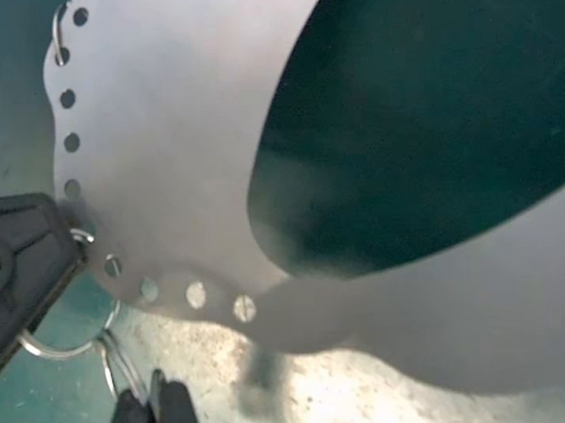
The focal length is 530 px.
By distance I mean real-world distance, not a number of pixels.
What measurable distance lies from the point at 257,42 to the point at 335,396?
0.282 ft

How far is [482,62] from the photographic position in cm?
12.4

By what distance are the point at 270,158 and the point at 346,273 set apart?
0.102ft

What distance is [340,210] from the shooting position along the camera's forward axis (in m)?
0.138

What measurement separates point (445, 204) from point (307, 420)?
63 mm

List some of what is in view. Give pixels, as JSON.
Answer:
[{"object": "wire ring", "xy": [55, 345]}]

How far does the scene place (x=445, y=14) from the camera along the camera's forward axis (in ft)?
0.404

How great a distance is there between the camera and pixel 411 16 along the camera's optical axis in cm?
12.5

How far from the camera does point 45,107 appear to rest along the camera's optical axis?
0.504 ft

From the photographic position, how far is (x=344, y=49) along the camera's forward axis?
13.0cm

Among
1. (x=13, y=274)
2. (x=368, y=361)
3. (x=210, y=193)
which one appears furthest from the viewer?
(x=368, y=361)

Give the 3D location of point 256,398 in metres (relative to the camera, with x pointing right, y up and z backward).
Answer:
(-0.009, -0.045, -0.155)

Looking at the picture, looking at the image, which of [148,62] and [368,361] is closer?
[148,62]

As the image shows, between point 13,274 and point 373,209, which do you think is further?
point 373,209

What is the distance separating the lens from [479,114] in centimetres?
12.6

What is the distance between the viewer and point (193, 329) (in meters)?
0.156

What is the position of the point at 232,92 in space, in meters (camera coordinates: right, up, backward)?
(-0.011, 0.024, -0.111)

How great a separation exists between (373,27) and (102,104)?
0.065 m
